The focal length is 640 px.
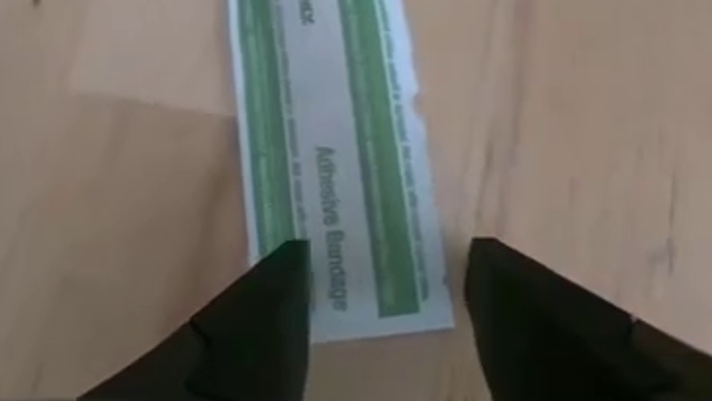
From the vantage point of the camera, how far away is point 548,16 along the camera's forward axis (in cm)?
9.6

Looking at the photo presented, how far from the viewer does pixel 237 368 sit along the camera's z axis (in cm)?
6.6

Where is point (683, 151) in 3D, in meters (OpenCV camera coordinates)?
(0.048, -0.007, 0.093)

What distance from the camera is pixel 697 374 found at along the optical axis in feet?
0.209

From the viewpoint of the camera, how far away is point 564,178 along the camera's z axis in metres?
0.094

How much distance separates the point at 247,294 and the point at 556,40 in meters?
0.059

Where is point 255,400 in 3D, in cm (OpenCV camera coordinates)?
(-1.0, 2.1, 6.7)

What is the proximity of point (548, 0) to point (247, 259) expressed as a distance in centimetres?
6.1

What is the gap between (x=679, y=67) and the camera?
9.4cm

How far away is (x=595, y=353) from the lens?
0.068 metres

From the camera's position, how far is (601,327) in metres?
0.074

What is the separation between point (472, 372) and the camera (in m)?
0.094

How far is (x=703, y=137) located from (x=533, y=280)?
3.4cm

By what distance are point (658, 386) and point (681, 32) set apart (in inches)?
2.26

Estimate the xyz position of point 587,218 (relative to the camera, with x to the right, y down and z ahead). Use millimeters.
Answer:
(34, 2, 93)

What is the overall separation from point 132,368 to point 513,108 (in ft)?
0.209

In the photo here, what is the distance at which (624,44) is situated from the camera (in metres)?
0.095
